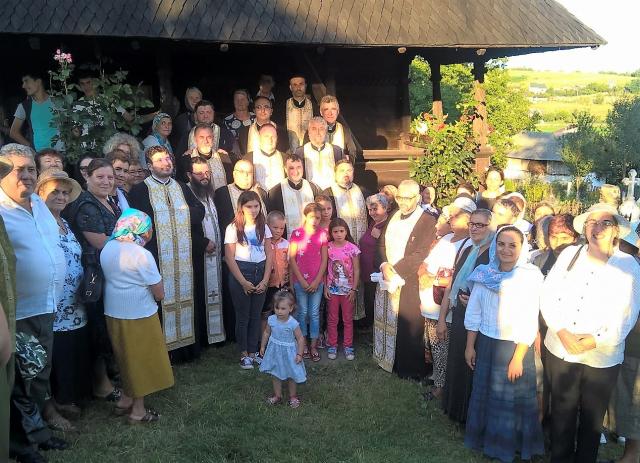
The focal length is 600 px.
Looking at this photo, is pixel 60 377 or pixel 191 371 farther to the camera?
pixel 191 371

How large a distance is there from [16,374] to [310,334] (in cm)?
275

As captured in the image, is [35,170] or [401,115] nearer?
[35,170]

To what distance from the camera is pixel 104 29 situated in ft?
21.5

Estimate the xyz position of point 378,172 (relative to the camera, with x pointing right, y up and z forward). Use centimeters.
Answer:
(84, 85, 862)

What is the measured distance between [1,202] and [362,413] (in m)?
2.87

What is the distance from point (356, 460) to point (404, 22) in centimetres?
560

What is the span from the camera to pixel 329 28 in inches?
288

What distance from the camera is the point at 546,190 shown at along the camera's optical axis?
108 feet

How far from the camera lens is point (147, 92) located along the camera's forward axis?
926cm

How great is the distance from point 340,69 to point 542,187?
25.2 m

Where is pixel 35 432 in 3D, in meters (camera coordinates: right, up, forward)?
(-1.76, -1.25, 3.73)

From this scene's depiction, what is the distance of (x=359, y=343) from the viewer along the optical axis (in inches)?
239

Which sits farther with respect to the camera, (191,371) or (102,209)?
(191,371)

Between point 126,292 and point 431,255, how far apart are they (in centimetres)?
229

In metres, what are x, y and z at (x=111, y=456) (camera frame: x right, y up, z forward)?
(-1.35, -1.46, 3.90)

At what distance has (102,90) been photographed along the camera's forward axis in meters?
6.02

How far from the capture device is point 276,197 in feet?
19.4

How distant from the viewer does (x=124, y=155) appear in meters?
4.91

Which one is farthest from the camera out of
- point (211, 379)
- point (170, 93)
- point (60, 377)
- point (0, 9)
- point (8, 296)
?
point (170, 93)

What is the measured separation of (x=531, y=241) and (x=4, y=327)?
422 cm

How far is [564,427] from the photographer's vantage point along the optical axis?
366 centimetres

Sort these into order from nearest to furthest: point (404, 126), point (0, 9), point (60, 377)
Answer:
point (60, 377) < point (0, 9) < point (404, 126)
